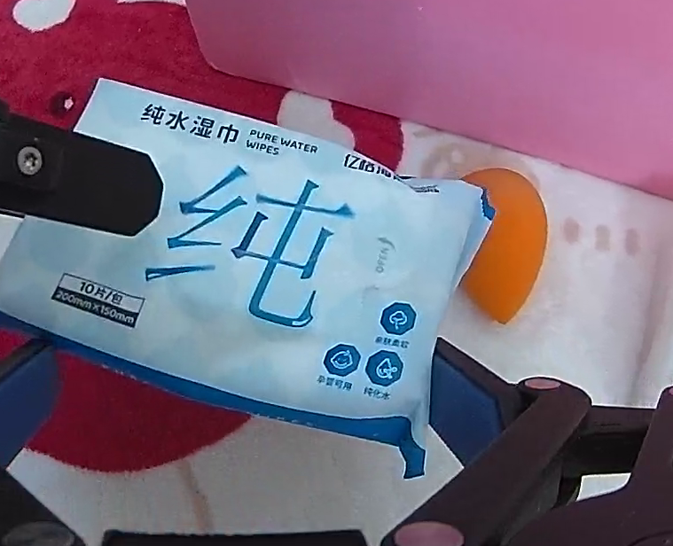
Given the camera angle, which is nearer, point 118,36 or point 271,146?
point 271,146

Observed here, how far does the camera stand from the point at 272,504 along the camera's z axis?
206 mm

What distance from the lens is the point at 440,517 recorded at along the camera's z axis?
0.219ft

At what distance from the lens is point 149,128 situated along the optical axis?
16.5 cm

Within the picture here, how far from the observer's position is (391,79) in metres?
0.256

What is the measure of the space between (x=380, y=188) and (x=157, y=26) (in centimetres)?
20.6

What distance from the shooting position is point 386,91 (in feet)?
0.866

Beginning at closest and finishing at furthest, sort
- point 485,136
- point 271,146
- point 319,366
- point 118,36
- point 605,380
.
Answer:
point 319,366 < point 271,146 < point 605,380 < point 485,136 < point 118,36

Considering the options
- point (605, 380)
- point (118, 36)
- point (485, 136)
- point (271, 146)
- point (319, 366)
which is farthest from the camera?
point (118, 36)

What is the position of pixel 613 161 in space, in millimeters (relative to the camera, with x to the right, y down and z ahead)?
(114, -42, 251)

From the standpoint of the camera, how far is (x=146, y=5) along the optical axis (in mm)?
308

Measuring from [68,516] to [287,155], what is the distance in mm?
143

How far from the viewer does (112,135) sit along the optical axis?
0.538 feet

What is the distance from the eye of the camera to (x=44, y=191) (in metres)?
0.110

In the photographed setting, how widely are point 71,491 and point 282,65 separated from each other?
18.9 cm

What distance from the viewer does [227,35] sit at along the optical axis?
0.262 meters

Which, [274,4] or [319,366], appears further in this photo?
[274,4]

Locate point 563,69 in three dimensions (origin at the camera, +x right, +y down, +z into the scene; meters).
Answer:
(0.083, -0.069, 0.217)

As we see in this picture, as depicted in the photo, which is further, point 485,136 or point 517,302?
point 485,136

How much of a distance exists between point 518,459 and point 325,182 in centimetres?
8.7

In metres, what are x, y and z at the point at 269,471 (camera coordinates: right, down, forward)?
(-0.021, 0.066, 0.212)

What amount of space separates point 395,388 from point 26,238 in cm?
9.4

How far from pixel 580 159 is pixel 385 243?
0.493 ft
